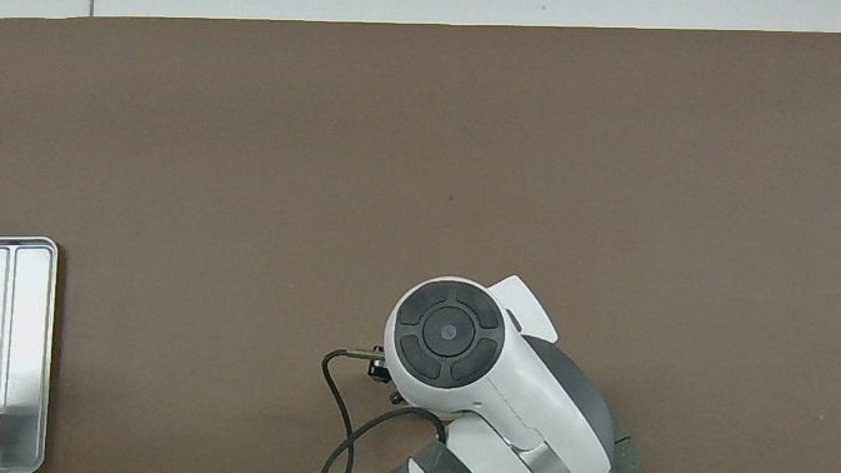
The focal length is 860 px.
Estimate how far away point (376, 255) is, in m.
0.90
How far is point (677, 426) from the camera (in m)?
0.87
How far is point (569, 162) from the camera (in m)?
0.91
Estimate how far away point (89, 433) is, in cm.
85.9
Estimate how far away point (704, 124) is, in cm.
92.2
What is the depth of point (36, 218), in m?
0.89
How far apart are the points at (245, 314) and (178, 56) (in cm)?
29.5
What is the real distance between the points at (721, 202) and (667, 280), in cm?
10.3
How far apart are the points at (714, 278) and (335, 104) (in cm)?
44.2
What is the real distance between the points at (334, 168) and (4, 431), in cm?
42.6
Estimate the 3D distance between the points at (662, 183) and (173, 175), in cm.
51.7
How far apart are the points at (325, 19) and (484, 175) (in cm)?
24.6
